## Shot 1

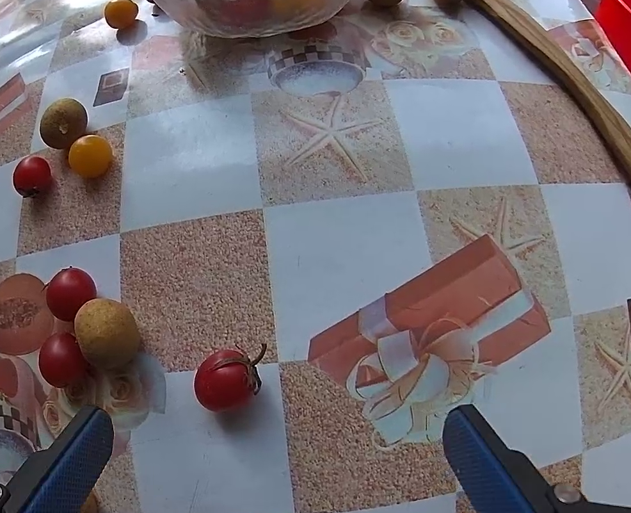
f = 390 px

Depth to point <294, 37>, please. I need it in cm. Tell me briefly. About 19.4 centimeters from the camera.
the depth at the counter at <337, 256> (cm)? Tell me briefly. The depth is 15.9 centimeters.
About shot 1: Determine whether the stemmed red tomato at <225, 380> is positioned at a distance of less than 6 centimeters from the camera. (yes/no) No.
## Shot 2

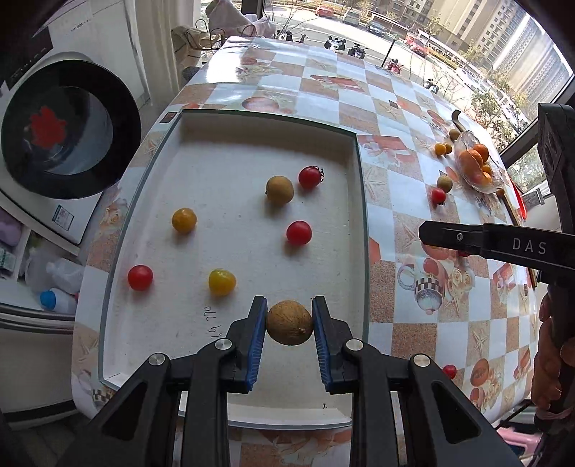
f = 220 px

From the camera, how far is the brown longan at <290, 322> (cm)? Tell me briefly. Somewhere near 10.0 centimeters.
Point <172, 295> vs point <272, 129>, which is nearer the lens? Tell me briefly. Looks like point <172, 295>.
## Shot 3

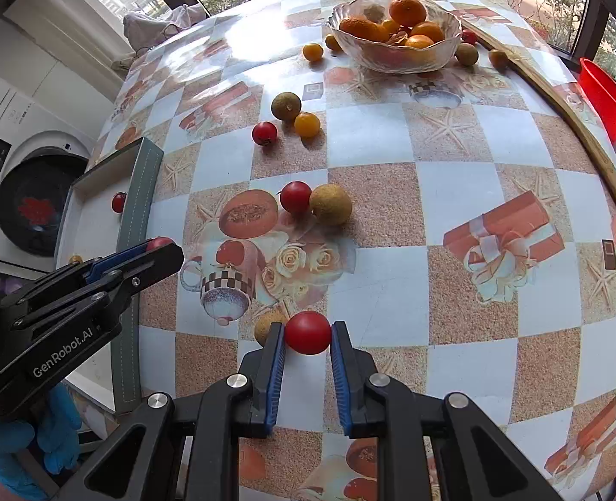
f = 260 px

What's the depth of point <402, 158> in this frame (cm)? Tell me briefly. Point <402, 158> sits about 18.0 centimeters away.
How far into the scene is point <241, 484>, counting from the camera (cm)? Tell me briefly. It's about 14.4 centimeters away.
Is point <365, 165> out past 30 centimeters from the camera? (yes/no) No.
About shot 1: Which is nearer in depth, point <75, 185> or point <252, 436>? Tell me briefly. Pretty sure it's point <252, 436>.
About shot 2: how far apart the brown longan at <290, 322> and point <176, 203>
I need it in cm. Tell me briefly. About 17.0 centimeters apart.
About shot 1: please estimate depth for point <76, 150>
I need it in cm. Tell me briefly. Point <76, 150> sits about 15.6 centimeters away.
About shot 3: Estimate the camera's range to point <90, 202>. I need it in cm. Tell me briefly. Maybe 30.0 centimeters.
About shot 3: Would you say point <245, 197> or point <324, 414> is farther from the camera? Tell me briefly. My answer is point <245, 197>.
